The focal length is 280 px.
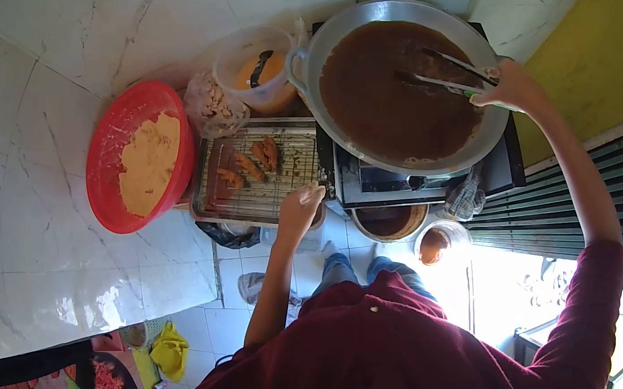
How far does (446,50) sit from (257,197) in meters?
0.605

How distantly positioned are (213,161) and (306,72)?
39.8 centimetres

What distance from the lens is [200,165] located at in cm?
74.7

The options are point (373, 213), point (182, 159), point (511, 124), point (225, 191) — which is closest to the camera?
point (511, 124)

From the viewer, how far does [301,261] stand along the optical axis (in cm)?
137.7

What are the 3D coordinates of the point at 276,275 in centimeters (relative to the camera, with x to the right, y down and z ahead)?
(-5.8, 13.0, 42.6)

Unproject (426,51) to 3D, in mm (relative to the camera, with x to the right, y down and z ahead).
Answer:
(246, -321, 508)

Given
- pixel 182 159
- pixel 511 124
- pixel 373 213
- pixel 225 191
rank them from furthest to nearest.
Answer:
pixel 373 213 → pixel 225 191 → pixel 182 159 → pixel 511 124

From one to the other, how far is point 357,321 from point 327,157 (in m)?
0.348

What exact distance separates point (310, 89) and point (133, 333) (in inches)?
69.19

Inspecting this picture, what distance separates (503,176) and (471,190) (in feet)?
0.349

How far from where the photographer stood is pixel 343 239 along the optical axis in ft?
4.461

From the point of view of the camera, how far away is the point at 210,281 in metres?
1.365

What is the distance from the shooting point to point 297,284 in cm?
135.3

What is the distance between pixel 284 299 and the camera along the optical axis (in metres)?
0.437

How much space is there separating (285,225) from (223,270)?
1.162m

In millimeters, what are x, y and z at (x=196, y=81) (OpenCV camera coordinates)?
(-338, -326, 699)

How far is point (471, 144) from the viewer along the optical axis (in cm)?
46.6

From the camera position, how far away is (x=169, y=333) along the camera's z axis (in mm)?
1424

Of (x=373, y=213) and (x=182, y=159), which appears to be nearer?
(x=182, y=159)

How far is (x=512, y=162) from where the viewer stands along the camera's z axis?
1.525ft

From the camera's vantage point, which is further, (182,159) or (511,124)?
(182,159)
